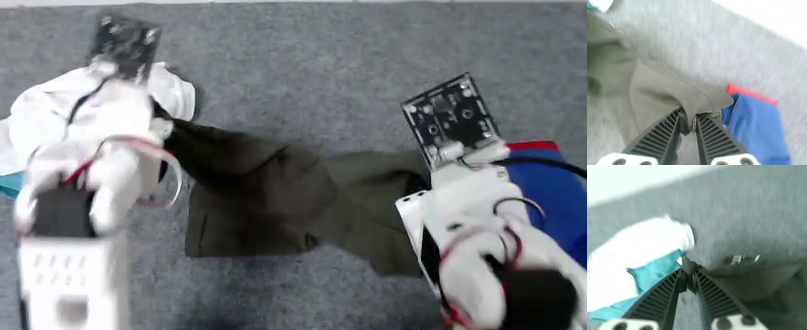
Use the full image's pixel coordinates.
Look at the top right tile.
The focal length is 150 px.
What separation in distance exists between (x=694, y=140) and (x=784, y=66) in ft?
1.06

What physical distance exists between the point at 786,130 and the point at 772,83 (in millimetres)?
120

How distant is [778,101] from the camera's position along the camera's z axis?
1.312ft

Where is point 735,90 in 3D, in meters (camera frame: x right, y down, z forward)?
(0.077, 0.017, 0.345)

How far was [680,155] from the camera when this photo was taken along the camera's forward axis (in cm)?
30.1

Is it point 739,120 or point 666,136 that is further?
point 739,120

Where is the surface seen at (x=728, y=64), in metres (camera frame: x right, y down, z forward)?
(0.071, -0.046, 0.389)

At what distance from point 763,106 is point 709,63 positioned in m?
0.15

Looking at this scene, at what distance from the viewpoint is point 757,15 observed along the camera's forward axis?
0.47 meters

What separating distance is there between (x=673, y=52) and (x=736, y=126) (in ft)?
0.69

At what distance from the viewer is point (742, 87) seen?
381 mm

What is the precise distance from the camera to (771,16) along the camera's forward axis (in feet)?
1.55

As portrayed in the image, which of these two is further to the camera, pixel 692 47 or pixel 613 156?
pixel 692 47

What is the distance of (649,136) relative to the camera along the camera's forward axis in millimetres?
88

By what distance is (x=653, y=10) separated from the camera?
0.37 metres

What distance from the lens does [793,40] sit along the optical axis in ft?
1.57

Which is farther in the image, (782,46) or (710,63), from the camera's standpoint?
(782,46)
